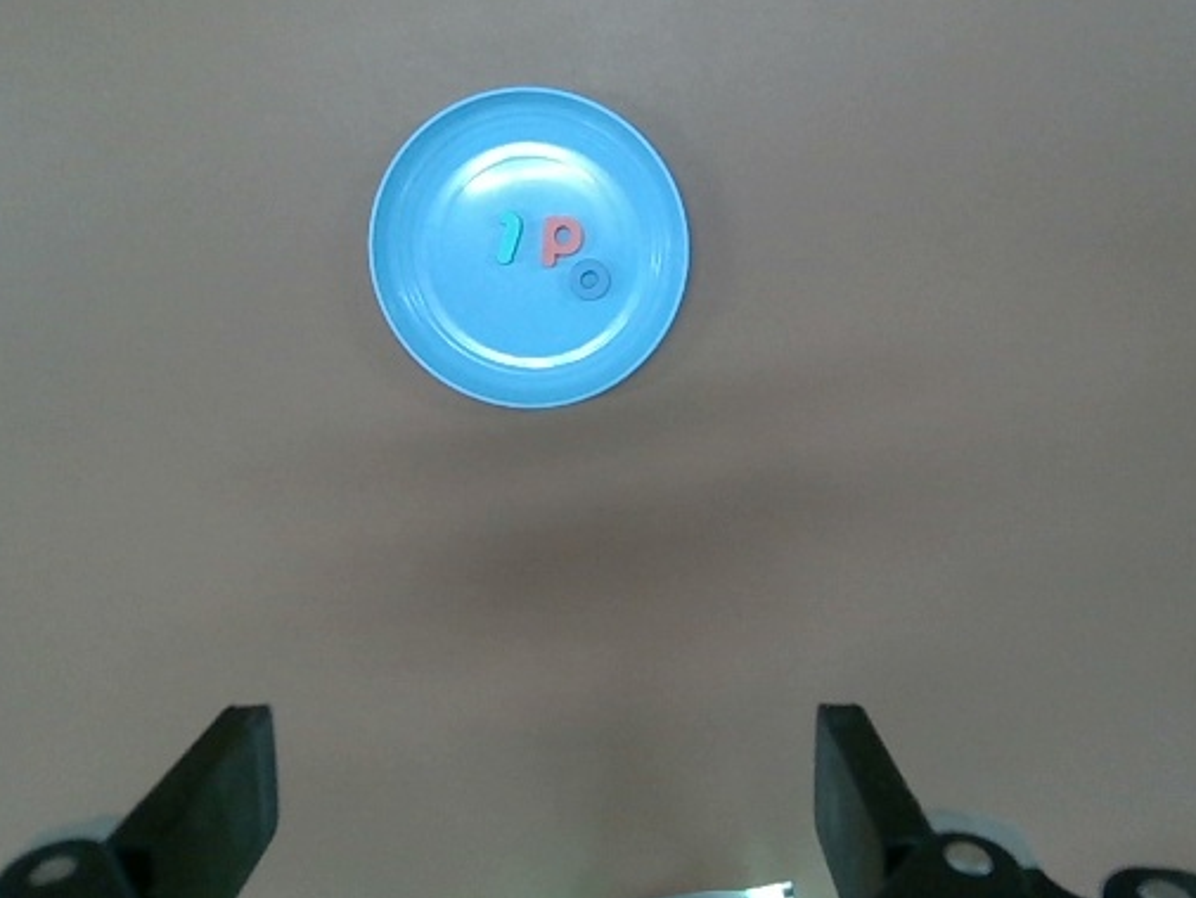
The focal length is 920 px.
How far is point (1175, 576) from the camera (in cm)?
63.8
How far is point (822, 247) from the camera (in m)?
0.59
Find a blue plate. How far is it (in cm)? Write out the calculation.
Position in the image: (529, 235)
Edge pixels: (529, 88), (529, 406)
Apparent size = 406 - 88 = 318 px
Physical size ≈ 19.6 cm
Distance = focal length · physical size / apparent size = 920 · 19.6 / 318 = 56.7 cm
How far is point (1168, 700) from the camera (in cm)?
65.6
